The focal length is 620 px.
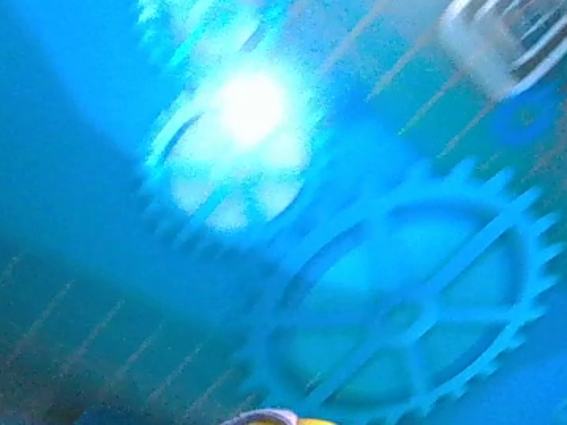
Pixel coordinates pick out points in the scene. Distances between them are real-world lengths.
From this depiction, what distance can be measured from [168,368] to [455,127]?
0.274m

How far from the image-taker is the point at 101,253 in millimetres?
392

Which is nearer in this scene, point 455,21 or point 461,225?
point 455,21

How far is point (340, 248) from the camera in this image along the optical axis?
1.469 feet

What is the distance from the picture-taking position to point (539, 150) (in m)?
0.448

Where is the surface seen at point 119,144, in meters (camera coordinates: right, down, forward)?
(-0.095, -0.039, 0.357)

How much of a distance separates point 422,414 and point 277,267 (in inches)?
10.12

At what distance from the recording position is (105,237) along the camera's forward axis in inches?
15.25

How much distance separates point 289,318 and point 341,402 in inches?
4.89

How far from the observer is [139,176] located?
0.371 meters

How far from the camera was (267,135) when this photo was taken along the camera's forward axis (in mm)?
381

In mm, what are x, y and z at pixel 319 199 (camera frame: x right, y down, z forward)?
(25, -8, 419)

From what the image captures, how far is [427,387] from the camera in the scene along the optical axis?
56.9 cm

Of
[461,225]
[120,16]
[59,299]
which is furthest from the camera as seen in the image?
[461,225]

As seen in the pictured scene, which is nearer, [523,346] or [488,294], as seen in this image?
[488,294]

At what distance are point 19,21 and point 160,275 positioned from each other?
0.182 metres

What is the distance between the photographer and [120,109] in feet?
1.137

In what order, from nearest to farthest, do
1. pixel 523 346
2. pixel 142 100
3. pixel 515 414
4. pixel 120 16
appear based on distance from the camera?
1. pixel 120 16
2. pixel 142 100
3. pixel 523 346
4. pixel 515 414

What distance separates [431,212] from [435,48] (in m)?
0.125

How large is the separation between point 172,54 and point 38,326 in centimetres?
20.5

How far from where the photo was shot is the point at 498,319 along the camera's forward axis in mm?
543

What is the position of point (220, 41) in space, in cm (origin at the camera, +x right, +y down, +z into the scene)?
(-3.5, -9.4, 34.1)
